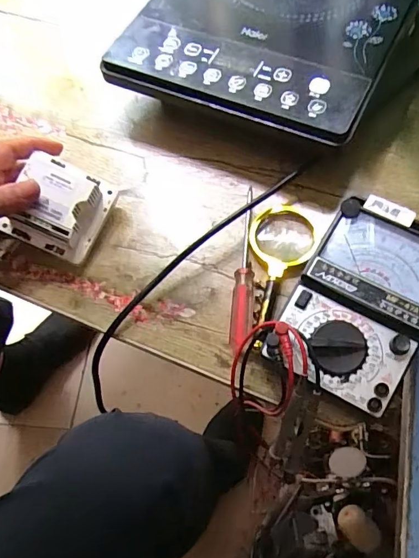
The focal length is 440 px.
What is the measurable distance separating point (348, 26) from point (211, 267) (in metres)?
0.29

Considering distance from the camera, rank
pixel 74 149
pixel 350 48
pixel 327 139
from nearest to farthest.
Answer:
1. pixel 327 139
2. pixel 350 48
3. pixel 74 149

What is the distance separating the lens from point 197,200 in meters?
0.47

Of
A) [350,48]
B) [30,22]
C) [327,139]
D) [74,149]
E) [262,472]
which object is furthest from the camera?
[262,472]

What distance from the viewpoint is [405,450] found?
348mm

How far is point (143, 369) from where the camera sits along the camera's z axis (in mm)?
884

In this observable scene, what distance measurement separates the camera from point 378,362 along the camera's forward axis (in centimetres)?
33.2

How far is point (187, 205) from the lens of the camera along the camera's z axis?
18.68 inches

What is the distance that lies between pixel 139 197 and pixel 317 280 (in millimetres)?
222

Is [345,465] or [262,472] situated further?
[262,472]

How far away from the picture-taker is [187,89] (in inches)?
17.89

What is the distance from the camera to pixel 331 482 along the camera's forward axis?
59.5 cm

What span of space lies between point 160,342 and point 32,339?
549mm

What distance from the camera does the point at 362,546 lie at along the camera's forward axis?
525 mm

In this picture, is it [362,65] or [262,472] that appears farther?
[262,472]

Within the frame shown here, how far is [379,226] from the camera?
378 mm

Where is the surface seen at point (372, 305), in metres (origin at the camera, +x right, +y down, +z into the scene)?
(0.133, 0.022, 0.344)

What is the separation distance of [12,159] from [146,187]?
12.8 centimetres

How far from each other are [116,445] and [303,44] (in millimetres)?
428

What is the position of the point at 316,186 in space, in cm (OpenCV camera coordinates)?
(11.4, -9.6, 46.0)

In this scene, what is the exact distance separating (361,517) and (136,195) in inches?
18.87

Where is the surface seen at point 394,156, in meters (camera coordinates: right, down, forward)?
(0.202, -0.132, 0.467)

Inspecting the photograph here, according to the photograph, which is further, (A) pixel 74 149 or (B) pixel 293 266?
(A) pixel 74 149
